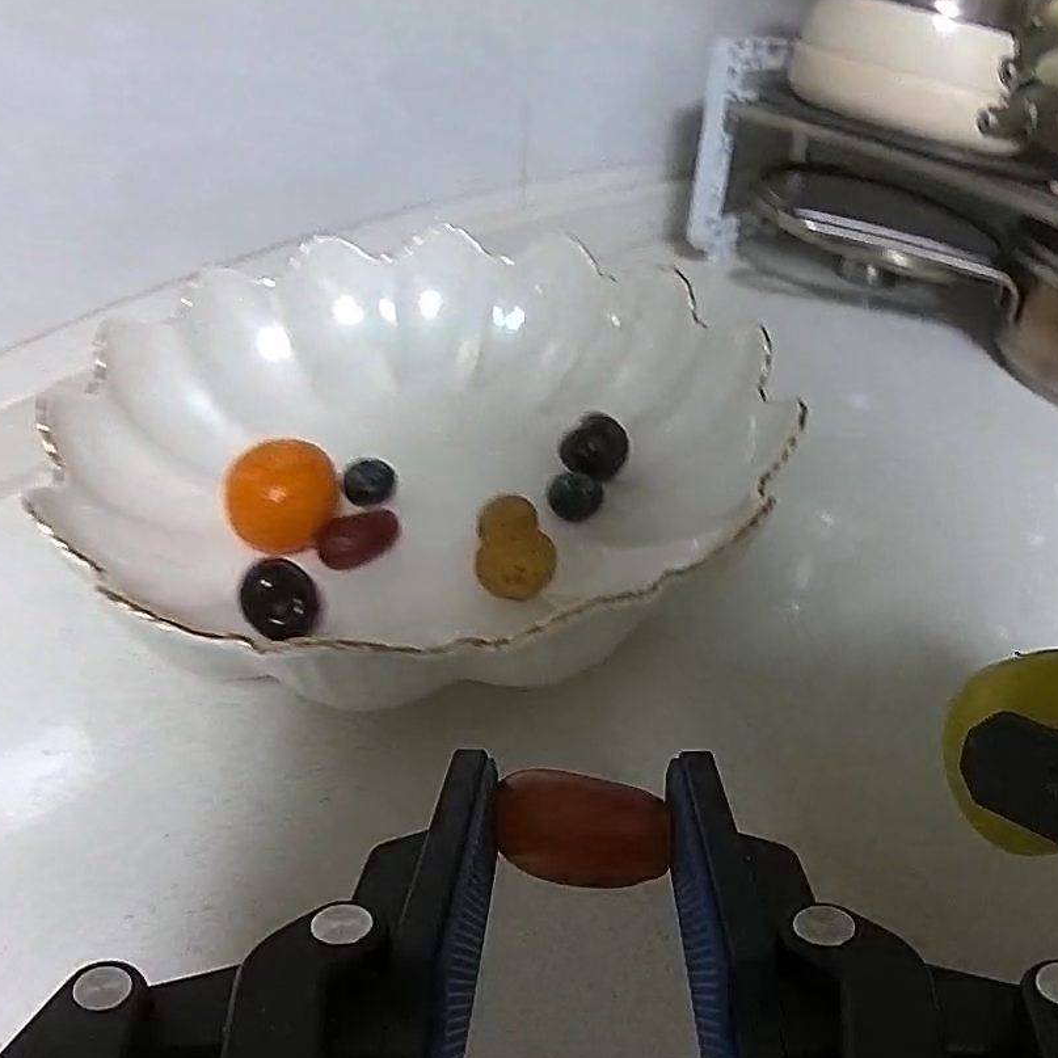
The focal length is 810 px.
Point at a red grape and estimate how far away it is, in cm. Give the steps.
Pixel: (359, 539)
Opposite edges: (317, 549), (399, 529)
Size in pixels = sqrt((399 - 317)^2 + (549 - 529)^2) = 84 px
Actual size: about 3.1 cm
Depth = focal length * actual size / size in pixels = 810 * 3.1 / 84 = 29.9 cm
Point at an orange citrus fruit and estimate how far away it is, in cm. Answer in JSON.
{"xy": [278, 498], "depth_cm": 27.5}
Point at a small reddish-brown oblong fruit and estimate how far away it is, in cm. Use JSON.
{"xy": [584, 826], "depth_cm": 11.5}
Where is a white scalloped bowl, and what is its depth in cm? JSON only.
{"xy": [168, 388], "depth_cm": 31.6}
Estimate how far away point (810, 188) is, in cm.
58.2
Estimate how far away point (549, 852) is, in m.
0.12
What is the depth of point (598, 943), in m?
0.20
